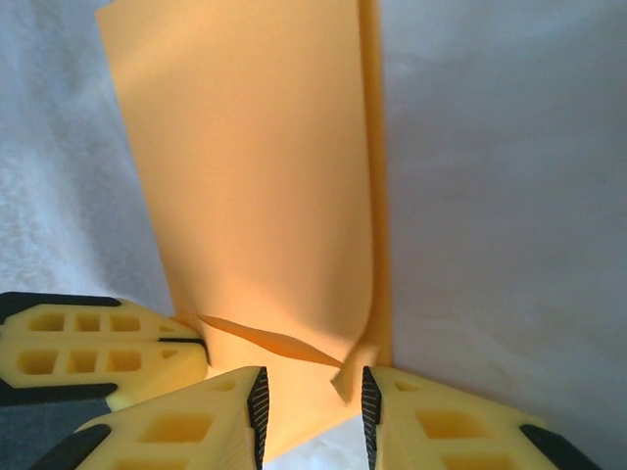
### distance camera the sheet at (265, 195)
10.2 centimetres

### How much further from the lens than the point at (398, 114) is the point at (128, 23)?
4.8 centimetres

### With the point at (272, 23) as zero, what's the depth of the point at (71, 31)?
6.1 centimetres

### What's the as-the-crow-flies distance from the sheet at (265, 195) to the point at (71, 31)?
11.4 centimetres

### Range to the point at (463, 297)?
7.4 centimetres

